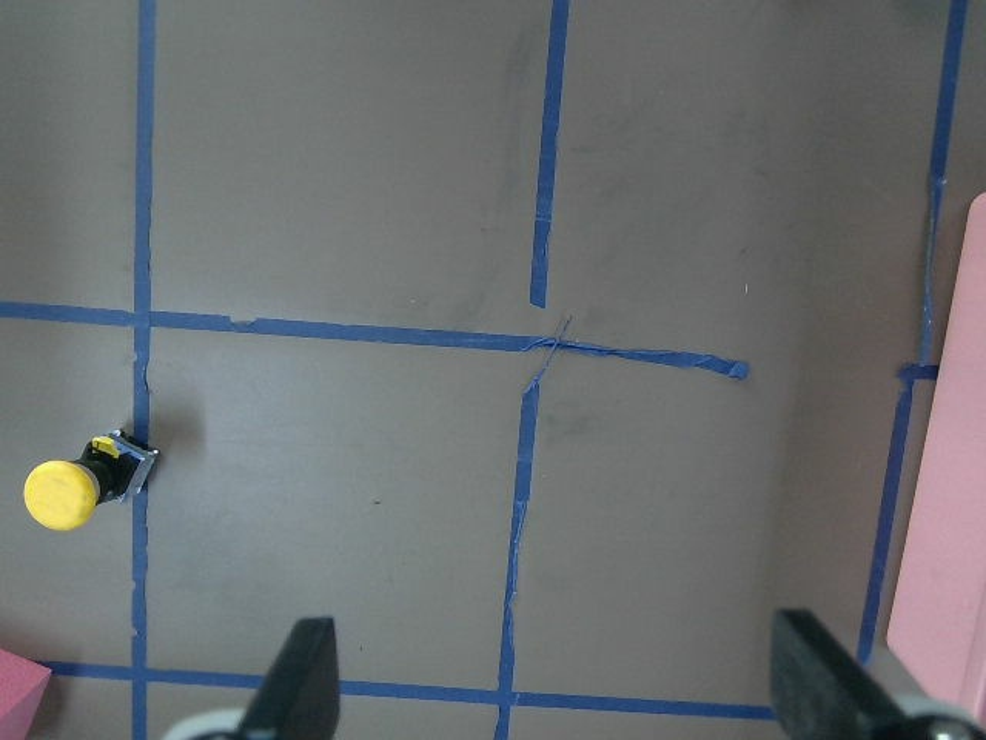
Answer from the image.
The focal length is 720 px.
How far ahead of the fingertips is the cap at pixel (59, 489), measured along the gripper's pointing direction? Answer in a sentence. Along the tool axis, the cap at pixel (59, 489) sits beyond the tool tip by 214 mm.
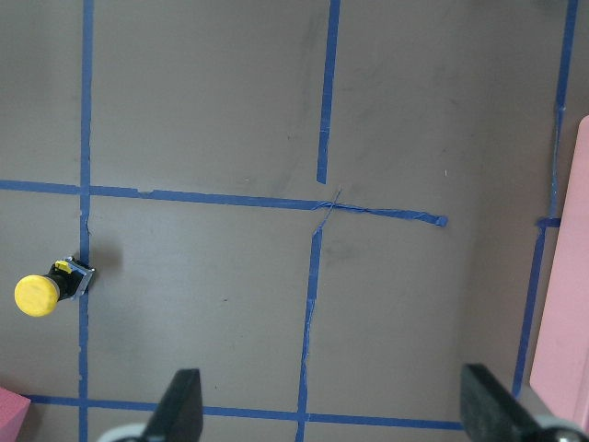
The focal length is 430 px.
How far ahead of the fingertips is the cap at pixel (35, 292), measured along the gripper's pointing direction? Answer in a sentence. Along the tool axis, the cap at pixel (35, 292) sits beyond the tool tip by 214 mm.
